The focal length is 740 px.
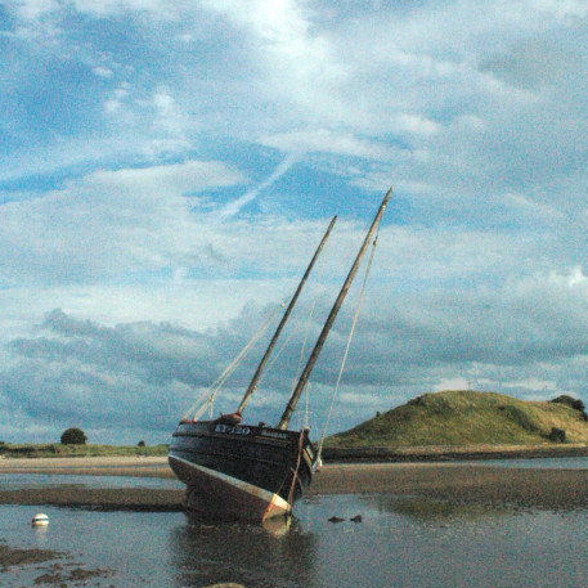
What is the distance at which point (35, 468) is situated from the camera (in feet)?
238

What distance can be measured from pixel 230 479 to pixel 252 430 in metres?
2.29

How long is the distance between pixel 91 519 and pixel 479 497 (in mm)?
20542

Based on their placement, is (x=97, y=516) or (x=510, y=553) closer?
(x=510, y=553)

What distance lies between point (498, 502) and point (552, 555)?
1655cm

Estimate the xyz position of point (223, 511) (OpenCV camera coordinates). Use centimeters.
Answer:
(-296, 919, 3131)

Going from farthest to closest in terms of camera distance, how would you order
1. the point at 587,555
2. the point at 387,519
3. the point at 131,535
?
the point at 387,519 > the point at 131,535 > the point at 587,555

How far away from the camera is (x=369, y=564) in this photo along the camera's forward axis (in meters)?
19.9

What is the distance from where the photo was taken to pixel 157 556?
21.4 meters

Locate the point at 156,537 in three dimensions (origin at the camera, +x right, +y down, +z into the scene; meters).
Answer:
(-4.65, 8.27, 25.32)

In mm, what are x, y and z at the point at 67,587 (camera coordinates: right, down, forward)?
(-5043, 6573, 16799)

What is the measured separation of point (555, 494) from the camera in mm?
40098

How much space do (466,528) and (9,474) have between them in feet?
167

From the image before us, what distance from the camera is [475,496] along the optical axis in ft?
133

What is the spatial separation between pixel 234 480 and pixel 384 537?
748 centimetres

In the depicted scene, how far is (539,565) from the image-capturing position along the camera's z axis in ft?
62.4

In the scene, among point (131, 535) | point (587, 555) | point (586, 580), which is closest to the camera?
point (586, 580)

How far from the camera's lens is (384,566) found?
19.5m

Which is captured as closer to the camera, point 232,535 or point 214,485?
point 232,535

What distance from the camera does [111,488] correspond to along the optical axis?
47.2 metres

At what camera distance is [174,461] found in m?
35.8

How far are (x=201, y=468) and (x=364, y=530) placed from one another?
8.46 metres

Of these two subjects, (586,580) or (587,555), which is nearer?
(586,580)
